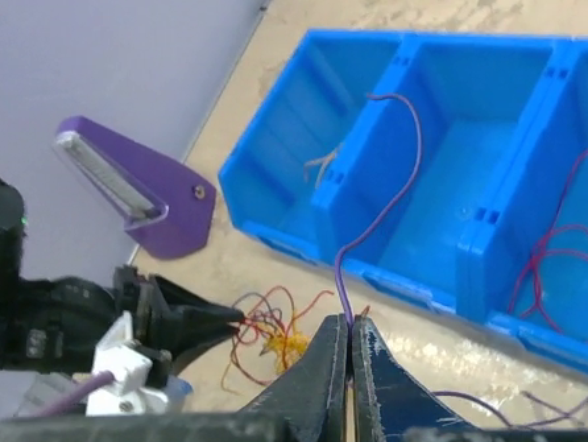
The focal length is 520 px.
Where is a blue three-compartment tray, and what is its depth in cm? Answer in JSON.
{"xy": [510, 107], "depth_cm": 51.2}
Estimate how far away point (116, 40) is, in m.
0.74
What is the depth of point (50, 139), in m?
0.69
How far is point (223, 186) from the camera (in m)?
0.56
